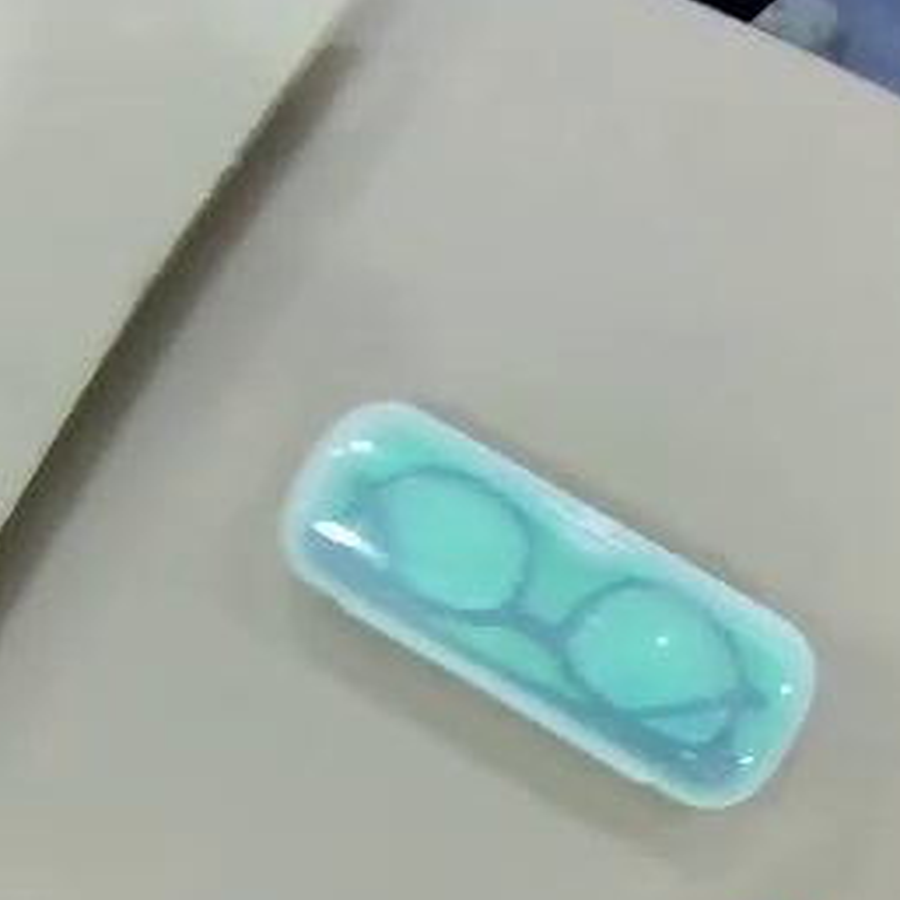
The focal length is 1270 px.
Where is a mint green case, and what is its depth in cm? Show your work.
Pixel: (649, 663)
Opposite edges: (305, 462), (788, 746)
Size in pixels = sqrt((788 - 305)**2 + (746 - 462)**2) = 560 px
Actual size ~ 16.4 cm
Depth = focal length * actual size / size in pixels = 1270 * 16.4 / 560 = 37.2 cm
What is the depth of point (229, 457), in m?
0.39
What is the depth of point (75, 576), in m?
0.39
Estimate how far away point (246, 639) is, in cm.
38.7
